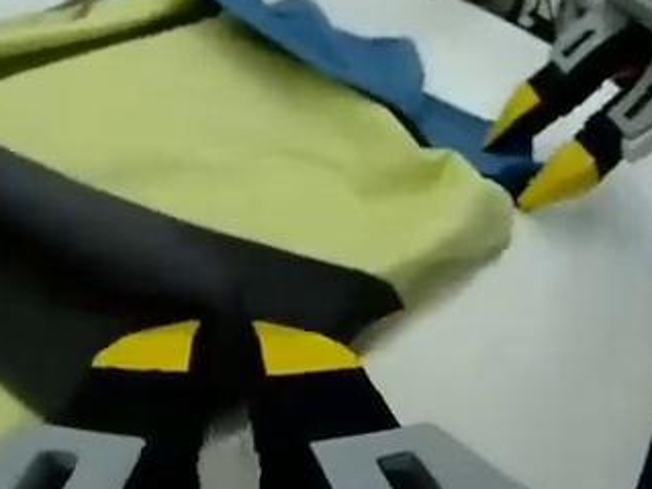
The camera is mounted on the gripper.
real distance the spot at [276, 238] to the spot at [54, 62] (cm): 18.5
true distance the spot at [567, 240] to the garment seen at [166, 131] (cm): 22.0
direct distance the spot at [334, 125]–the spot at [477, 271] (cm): 10.7
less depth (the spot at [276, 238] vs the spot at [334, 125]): spot at [276, 238]
